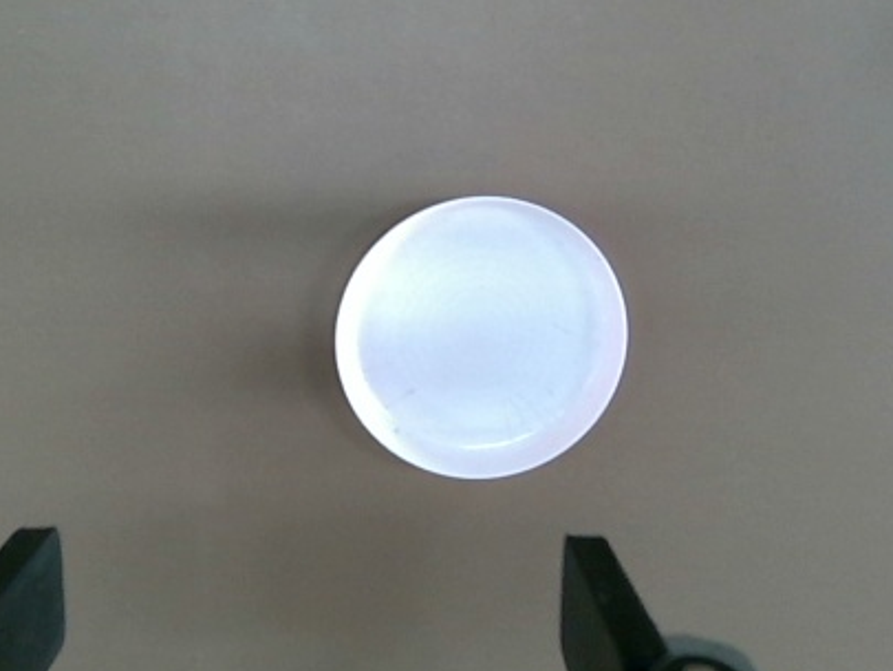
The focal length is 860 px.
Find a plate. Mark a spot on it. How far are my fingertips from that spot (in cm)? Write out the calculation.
Where the fingertips would meet: pixel (319, 554), depth ≈ 16.4 cm
Plate: pixel (481, 318), depth ≈ 55.2 cm
Forward = object depth − fingertip depth = 55.2 − 16.4 = 38.8 cm
Right of the fingertips ≈ 7.9 cm
Down from the fingertips ≈ -1.1 cm
Straight-line distance = √(forward² + right² + down²) = √(38.8² + 7.9² + (-1.1)²) = 39.6 cm
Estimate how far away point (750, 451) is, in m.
0.580
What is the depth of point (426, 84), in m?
0.529
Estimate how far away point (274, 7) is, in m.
0.517
